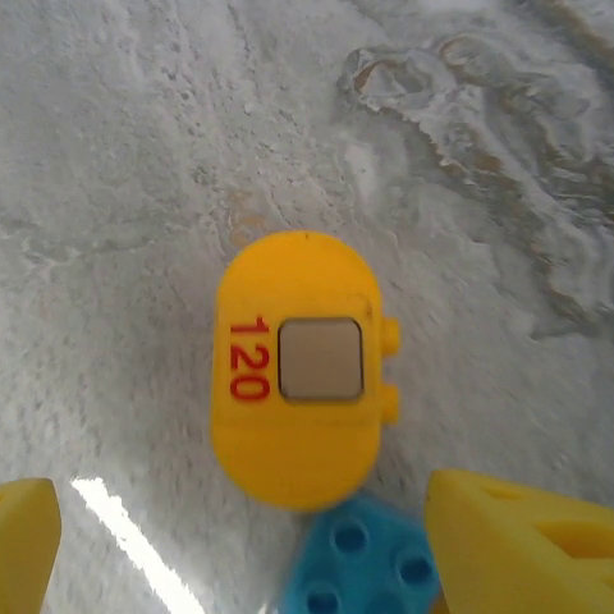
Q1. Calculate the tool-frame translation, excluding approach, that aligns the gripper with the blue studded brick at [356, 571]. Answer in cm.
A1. Right: 2.7 cm and down: 3.4 cm.

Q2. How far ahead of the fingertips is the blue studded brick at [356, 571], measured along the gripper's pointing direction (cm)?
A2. 1.0 cm.

